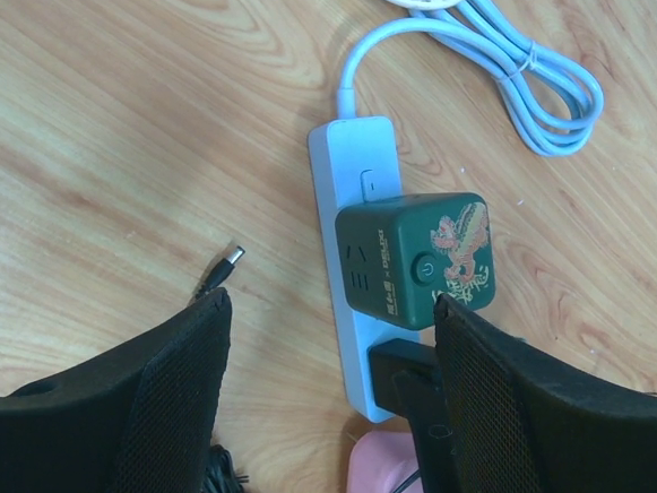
Euclidean distance, fingertips → the dark green cube adapter @ (414, 248)?
A: 7 cm B: 5 cm C: 3 cm
A
